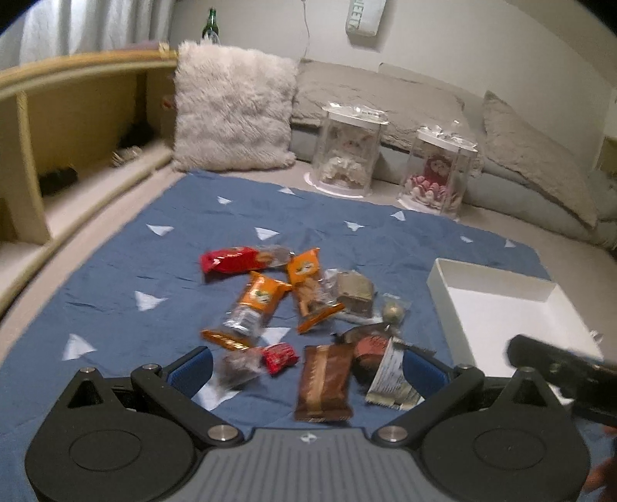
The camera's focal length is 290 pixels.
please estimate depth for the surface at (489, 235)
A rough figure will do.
roughly 63 centimeters

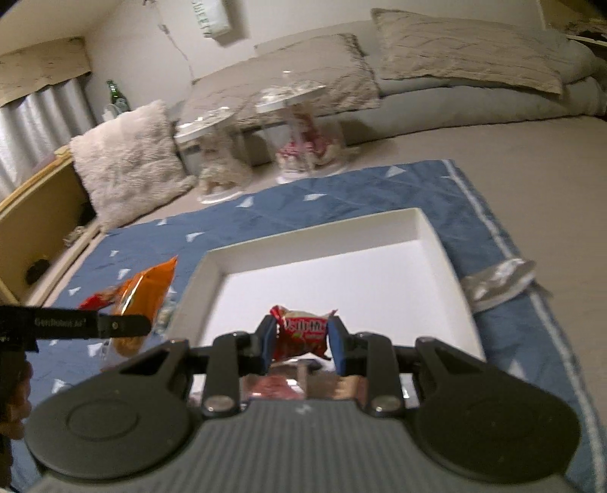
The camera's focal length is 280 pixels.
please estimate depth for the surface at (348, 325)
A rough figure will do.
roughly 30 centimeters

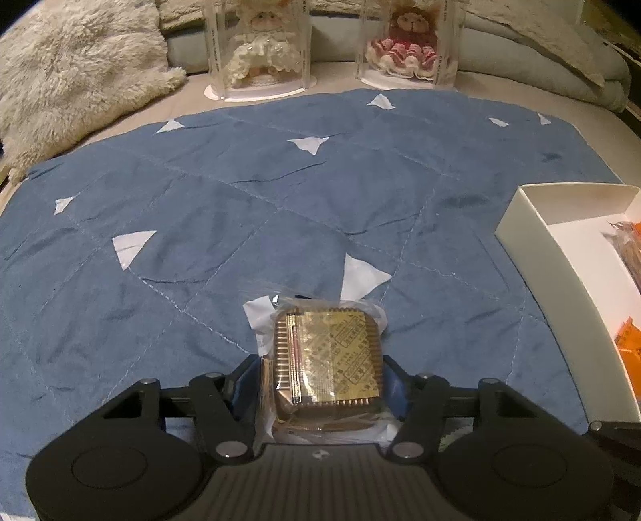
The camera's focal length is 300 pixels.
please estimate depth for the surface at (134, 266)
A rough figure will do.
roughly 18 centimeters

